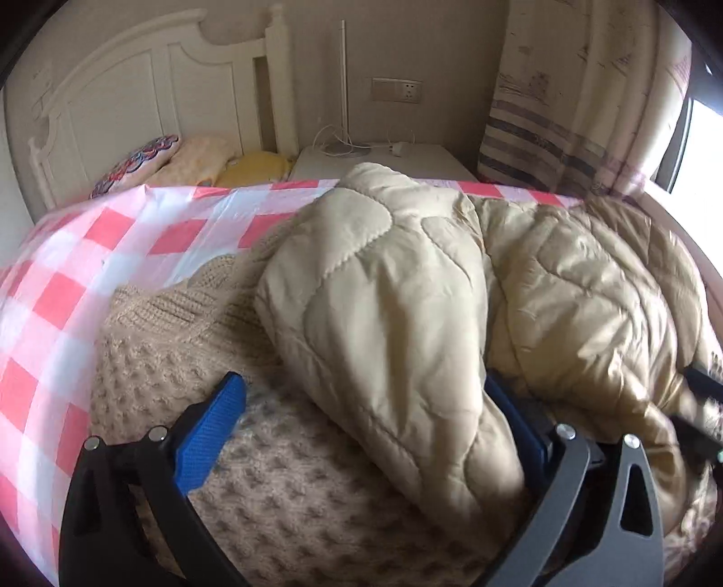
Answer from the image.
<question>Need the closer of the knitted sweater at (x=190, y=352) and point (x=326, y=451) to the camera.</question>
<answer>point (x=326, y=451)</answer>
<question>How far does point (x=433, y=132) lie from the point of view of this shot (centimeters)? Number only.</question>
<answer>85.9</answer>
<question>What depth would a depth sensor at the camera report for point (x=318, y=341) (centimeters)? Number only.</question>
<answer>9.4</answer>
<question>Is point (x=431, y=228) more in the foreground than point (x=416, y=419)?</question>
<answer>nope</answer>
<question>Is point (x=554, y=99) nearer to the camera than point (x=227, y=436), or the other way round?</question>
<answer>point (x=227, y=436)</answer>
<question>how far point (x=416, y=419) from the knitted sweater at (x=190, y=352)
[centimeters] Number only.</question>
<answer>10.2</answer>
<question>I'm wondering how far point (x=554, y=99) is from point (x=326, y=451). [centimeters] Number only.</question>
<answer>85.1</answer>
